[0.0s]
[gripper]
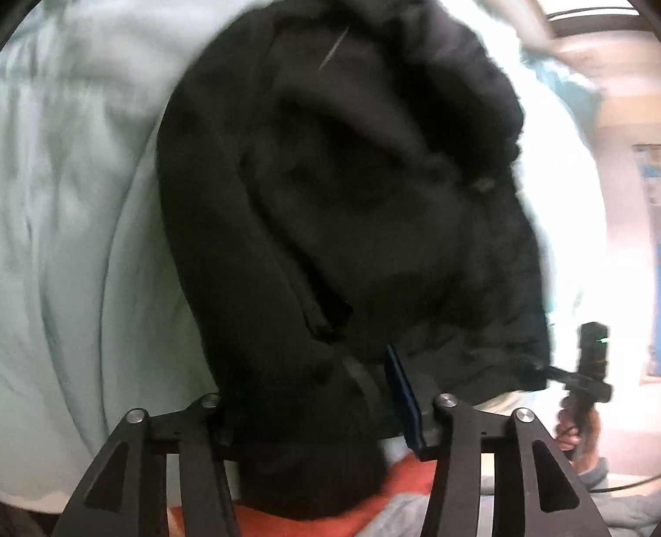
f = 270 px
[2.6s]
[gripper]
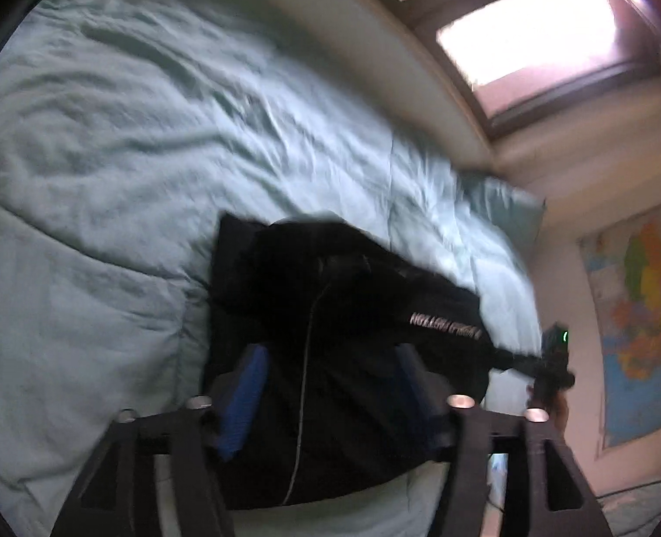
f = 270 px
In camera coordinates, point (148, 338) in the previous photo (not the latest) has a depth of 0.10 m.
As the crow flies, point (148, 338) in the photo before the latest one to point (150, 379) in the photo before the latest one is 0.02 m.
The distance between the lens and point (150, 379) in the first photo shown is 0.10 m.
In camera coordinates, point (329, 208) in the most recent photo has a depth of 0.42 m.
